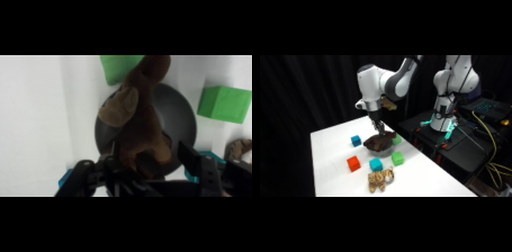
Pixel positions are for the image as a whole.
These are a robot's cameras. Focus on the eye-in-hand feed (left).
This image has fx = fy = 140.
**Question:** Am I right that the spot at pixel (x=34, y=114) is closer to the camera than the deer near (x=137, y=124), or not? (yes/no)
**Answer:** No

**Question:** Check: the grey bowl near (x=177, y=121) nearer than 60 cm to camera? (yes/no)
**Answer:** Yes

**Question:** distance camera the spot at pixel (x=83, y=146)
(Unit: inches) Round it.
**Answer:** 12 in or so.

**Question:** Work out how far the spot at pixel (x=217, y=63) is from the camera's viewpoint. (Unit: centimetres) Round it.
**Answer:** Its depth is about 26 cm.

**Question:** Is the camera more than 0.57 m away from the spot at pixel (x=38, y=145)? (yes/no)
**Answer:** No

